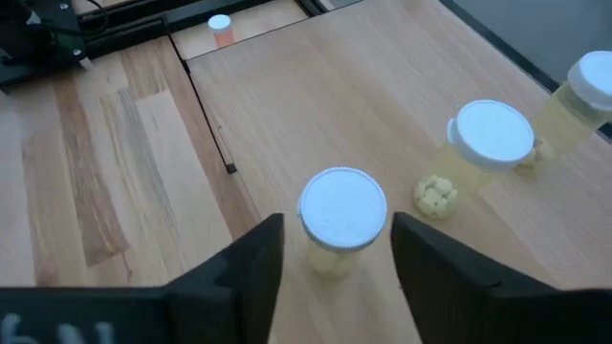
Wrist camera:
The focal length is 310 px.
Suppose the white cap near (342, 201) slid a tiny bit right within the picture. Would its on-screen distance from the pink bottle near (220, 22) grow?
yes
A bar sliding in from the left side of the image would reach which one last, the pink bottle near (220, 22) or the white cap near (342, 201)?
the white cap
